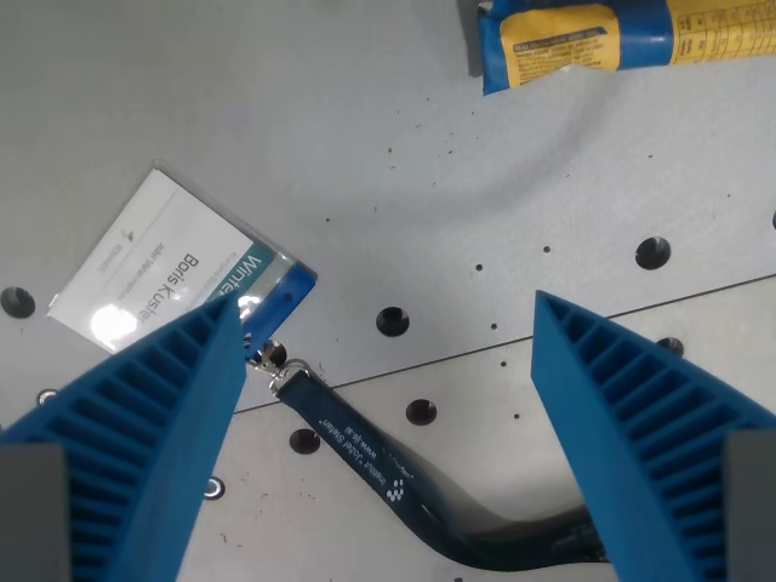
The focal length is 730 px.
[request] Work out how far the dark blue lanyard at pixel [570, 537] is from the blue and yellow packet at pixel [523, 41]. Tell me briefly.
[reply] ~29.4 cm
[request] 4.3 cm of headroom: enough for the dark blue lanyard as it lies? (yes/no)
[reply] yes
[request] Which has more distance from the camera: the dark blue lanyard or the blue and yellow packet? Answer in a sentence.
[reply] My answer is the dark blue lanyard.
